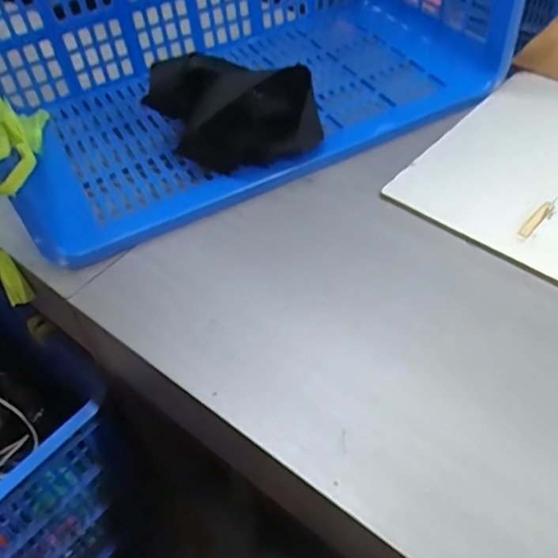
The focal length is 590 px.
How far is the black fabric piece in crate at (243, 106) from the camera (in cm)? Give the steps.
Edges: (141, 101), (315, 101)
Physical size ≈ 20.7 cm
Size in the image = 315 - 141 = 174 px
Distance from the camera = focal length * physical size / size in the image = 590 * 20.7 / 174 = 70.2 cm
